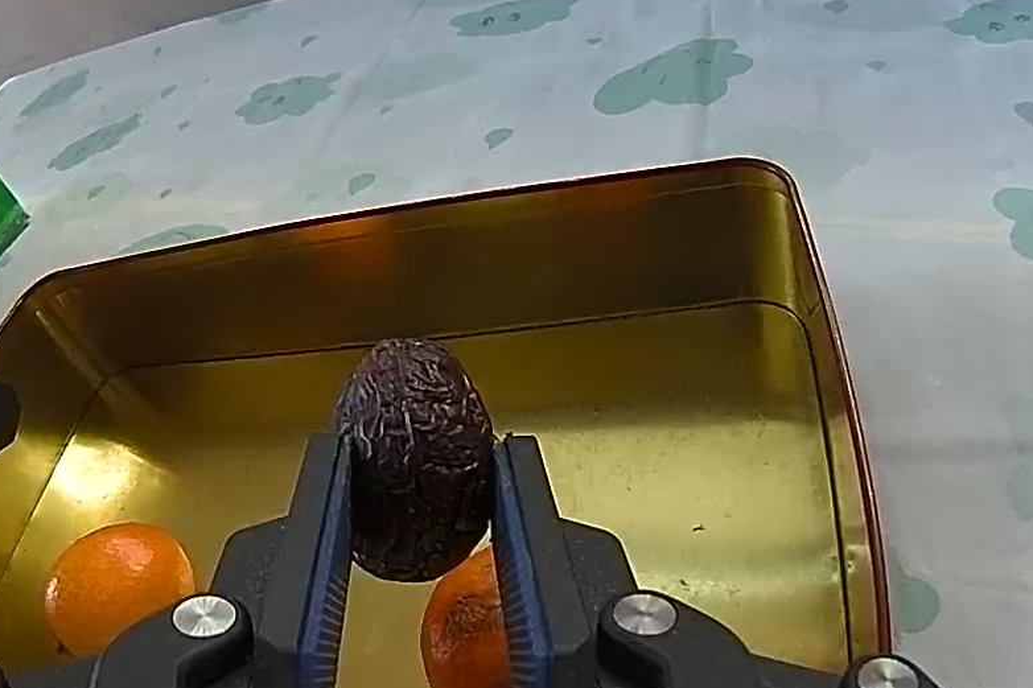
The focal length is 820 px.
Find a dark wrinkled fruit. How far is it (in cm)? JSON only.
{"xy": [414, 419], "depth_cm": 11.4}
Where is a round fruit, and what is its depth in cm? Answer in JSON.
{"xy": [120, 575], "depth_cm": 17.3}
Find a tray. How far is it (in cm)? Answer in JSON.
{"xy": [641, 324], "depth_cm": 21.8}
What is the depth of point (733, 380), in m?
0.193
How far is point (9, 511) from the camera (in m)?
0.230
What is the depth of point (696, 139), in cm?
27.8
